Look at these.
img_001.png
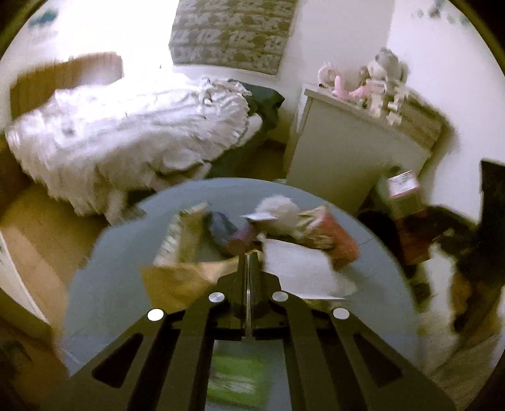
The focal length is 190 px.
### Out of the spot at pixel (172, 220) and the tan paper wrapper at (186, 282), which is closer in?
The tan paper wrapper at (186, 282)

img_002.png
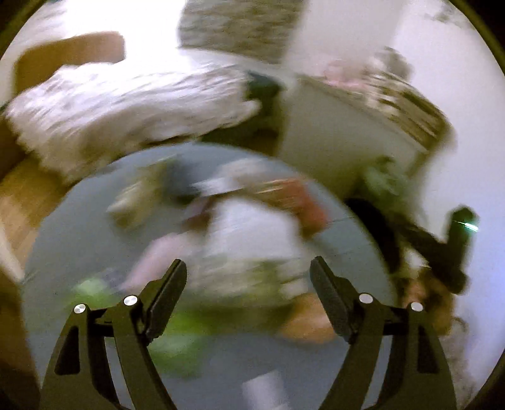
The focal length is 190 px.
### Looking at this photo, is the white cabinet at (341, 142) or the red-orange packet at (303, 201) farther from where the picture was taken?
The white cabinet

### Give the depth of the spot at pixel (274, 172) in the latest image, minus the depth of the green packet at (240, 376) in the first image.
23.9 cm

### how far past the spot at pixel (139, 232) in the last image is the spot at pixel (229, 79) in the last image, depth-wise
91.7 cm

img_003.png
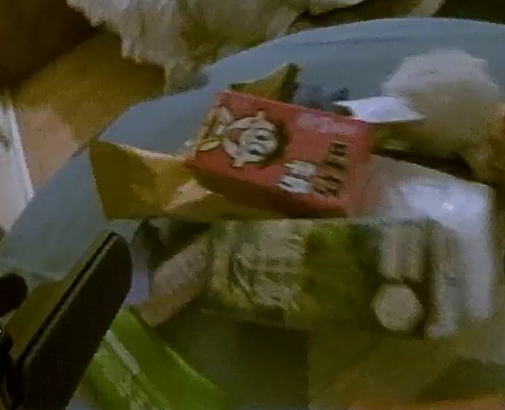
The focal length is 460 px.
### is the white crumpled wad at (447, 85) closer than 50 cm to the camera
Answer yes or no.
Yes

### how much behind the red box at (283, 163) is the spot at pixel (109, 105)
131.5 cm

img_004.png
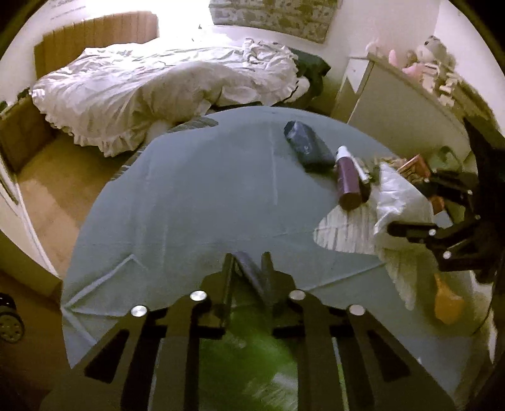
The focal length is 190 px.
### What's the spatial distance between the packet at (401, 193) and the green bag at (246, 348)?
18.6 cm

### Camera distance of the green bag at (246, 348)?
9.7 cm

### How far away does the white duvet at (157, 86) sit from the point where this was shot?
34.5 cm

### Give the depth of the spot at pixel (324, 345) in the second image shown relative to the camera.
17.6 cm

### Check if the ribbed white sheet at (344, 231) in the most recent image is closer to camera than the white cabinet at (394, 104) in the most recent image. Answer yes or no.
Yes

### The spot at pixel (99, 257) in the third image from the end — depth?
17.3 cm

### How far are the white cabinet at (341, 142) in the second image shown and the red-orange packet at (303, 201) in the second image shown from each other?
54.0 cm

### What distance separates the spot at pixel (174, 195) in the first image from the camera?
33.3 cm

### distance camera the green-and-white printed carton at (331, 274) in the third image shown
18.8 cm

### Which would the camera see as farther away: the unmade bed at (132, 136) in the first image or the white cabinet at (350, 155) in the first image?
The white cabinet

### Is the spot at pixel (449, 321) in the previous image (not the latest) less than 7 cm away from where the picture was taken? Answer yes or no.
No

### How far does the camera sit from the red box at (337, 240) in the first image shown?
26.7 cm

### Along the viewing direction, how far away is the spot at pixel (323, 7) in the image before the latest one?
54.8 cm

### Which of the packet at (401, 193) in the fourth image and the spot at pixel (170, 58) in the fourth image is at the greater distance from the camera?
The spot at pixel (170, 58) in the fourth image

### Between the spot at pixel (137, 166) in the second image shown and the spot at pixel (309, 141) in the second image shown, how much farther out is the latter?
40.4 cm

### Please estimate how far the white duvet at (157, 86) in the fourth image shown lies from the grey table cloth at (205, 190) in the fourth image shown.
36.9 cm

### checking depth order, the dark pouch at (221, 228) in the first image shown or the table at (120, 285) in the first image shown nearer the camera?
The table

